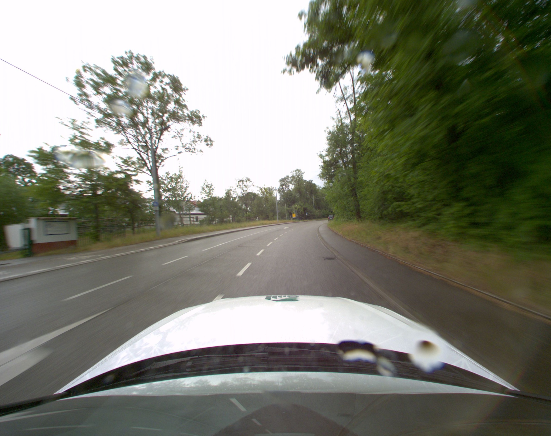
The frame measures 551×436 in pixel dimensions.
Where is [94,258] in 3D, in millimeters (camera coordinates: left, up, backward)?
(7462, -1641, -8304)

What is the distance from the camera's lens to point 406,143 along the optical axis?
12.0ft

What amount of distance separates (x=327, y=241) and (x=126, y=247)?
1151 cm

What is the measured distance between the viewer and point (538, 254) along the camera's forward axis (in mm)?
3352

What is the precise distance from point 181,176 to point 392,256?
92.4 ft

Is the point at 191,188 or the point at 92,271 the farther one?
the point at 191,188

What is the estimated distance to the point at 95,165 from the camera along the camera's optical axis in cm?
1232

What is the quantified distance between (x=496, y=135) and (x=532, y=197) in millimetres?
1281

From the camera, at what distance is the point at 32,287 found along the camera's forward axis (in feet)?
15.5

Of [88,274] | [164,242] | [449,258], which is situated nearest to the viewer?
[449,258]

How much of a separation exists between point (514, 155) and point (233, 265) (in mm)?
6877

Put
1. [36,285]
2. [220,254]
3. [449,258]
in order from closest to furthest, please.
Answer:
[449,258] → [36,285] → [220,254]

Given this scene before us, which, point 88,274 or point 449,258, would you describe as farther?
point 88,274

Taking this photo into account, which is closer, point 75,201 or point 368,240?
point 368,240

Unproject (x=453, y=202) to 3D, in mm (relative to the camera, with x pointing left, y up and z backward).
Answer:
(-4494, 374, -5316)

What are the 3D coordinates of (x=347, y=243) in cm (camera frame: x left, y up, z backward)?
(-340, -129, -1036)

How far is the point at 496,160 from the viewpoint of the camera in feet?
12.8

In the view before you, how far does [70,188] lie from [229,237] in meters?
9.60

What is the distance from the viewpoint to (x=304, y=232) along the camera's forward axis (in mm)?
20391

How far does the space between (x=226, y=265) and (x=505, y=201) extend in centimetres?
683

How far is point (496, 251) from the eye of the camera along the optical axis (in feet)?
13.9

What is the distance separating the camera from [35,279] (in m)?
5.37

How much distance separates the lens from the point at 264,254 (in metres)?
8.48
